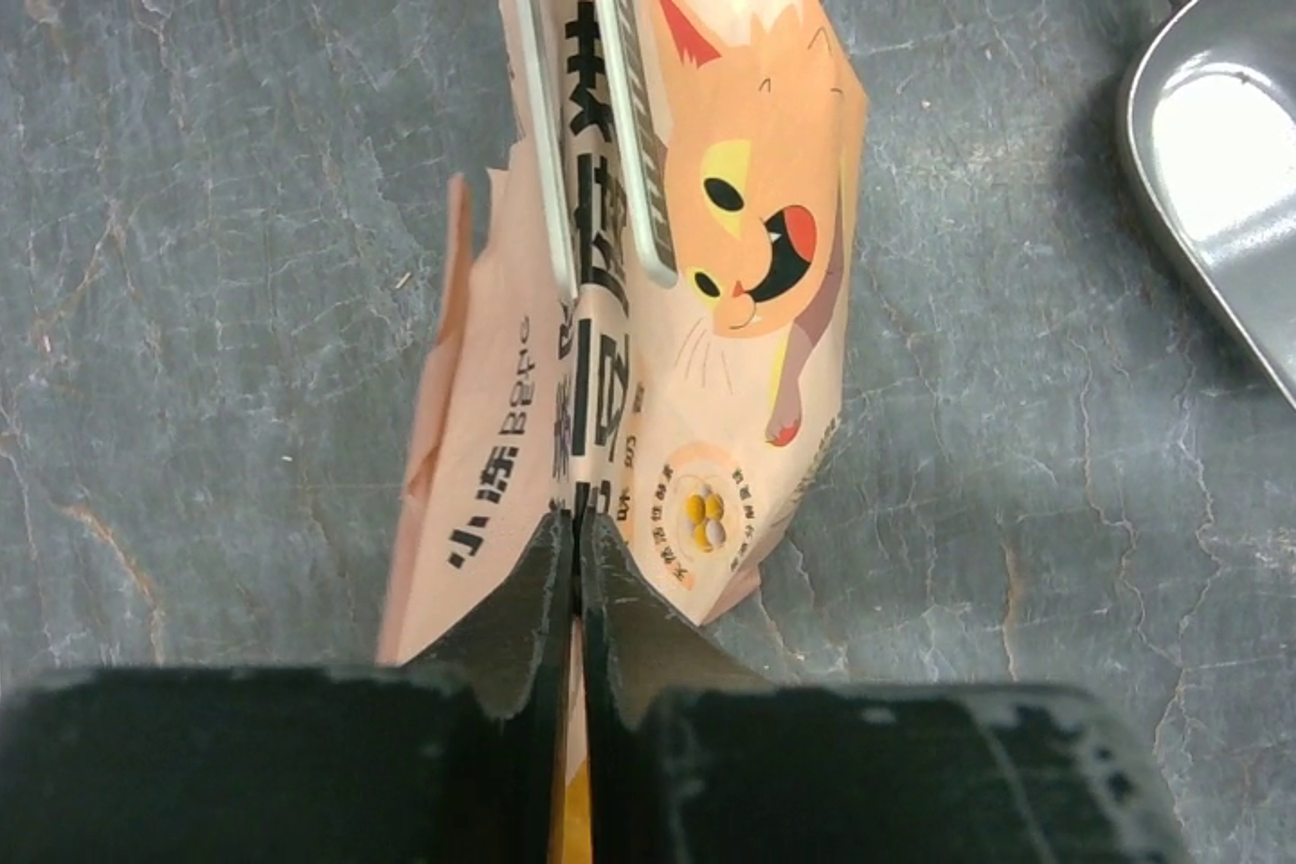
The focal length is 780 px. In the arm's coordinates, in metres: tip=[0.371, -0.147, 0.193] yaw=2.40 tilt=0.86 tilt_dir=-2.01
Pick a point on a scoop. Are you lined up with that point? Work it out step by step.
Scoop: at (1230, 90)
Where the gripper would land if lowered straight down: (626, 504)
Offset right in the picture ≈ 0.168 m
Offset up in the picture ≈ 0.127 m
Picture right, in the arm's axes = (cos(yaw), sin(yaw)) = (cos(2.40), sin(2.40)) = (-0.737, 0.675)
Picture up, in the arm's axes = (-sin(yaw), cos(yaw)) = (-0.675, -0.737)
Move = offset right × picture right + offset up × picture up = 0.168 × (-0.737, 0.675) + 0.127 × (-0.675, -0.737) = (-0.210, 0.020) m
Goal = tip + move = (0.371, -0.147) + (-0.210, 0.020) = (0.161, -0.127) m
Distance to move = √((-0.210)² + 0.020²) = 0.211 m
Lined up (within 0.02 m)? 0.211 ≥ 0.02, so no
